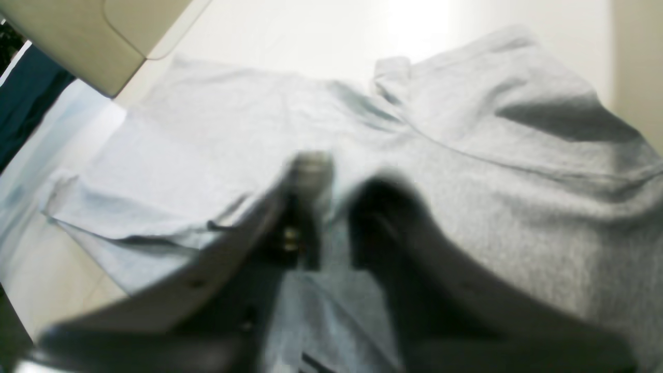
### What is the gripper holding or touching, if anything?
The gripper's fingers are over the grey fabric, but they're too blurry to tell whether they're gripping it.

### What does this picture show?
It shows a close view of a light grey piece of fabric spread on a pale surface, with blurry dark gripper fingers in front of it.

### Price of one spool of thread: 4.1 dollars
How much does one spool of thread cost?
One spool of thread costs 4.1 dollars.

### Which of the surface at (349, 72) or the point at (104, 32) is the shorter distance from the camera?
surface at (349, 72)

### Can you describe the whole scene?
A light grey piece of fabric, which looks like a garment, lies with some folds on a pale surface. Dark, blurred gripper fingers reach in from the bottom of the view. A beige object sits at the top left, with something dark blue-green at the left edge.

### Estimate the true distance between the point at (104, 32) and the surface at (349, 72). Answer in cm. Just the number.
44.0

